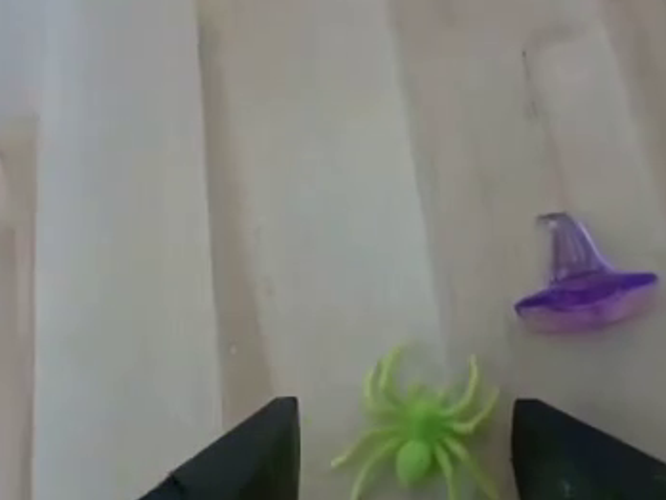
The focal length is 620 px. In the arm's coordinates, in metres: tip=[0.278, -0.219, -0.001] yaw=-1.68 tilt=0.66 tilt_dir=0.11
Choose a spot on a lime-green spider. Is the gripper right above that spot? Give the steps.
Lime-green spider: pixel (416, 447)
Going straight down, the gripper lands at: (411, 429)
Gap right in the picture: about 0.000 m
Gap up in the picture: about -0.004 m
Picture right, in the arm's axes = (cos(yaw), sin(yaw)) = (cos(-1.68), sin(-1.68)) = (-0.109, -0.994)
Picture up, in the arm's axes = (-sin(yaw), cos(yaw)) = (0.994, -0.109)
Move = gap right * picture right + gap up * picture up = 0.000 * (-0.109, -0.994) + (-0.004) * (0.994, -0.109) = (-0.004, 0.000) m
Target = tip + move = (0.278, -0.219) + (-0.004, 0.000) = (0.274, -0.219) m
Length of the move = sqrt((-0.004)^2 + 0.000^2) = 0.004 m
Lined up (within 0.02 m)? 0.004 < 0.02, so yes
